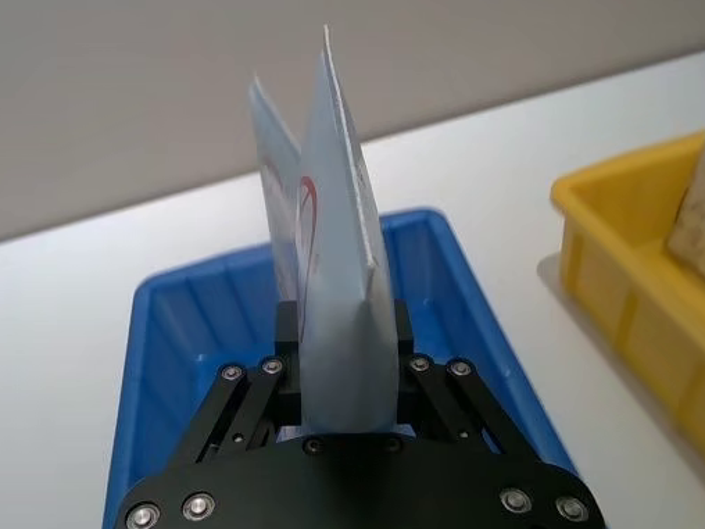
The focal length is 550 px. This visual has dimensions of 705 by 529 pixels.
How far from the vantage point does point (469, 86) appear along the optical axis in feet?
1.610

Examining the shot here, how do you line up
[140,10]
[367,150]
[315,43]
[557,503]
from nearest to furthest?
[557,503] < [140,10] < [315,43] < [367,150]

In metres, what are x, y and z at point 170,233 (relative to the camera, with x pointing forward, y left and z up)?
(0.444, 0.151, 0.025)

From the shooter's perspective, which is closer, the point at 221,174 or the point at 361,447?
the point at 361,447

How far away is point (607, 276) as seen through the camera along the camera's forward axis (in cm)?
29.5

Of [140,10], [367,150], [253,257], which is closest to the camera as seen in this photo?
[253,257]

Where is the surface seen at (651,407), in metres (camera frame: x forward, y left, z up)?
(0.290, -0.154, -0.074)

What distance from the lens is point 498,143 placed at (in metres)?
0.481

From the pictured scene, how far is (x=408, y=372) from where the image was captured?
0.509ft

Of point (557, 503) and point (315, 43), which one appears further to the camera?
point (315, 43)

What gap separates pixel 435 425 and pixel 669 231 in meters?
0.280

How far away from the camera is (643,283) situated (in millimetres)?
255

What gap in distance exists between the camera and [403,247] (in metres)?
0.324

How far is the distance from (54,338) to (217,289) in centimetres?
15.0

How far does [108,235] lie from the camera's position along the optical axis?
0.448m

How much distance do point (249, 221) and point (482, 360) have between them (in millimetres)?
251

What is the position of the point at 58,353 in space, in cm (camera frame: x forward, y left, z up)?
(36.4, 20.2, -6.1)

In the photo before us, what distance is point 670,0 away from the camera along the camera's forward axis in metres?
0.496

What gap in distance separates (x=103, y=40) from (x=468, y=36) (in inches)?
11.28

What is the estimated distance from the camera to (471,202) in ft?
1.396

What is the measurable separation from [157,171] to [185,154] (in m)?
0.028

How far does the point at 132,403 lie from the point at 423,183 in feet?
0.941

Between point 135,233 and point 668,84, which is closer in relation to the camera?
point 135,233
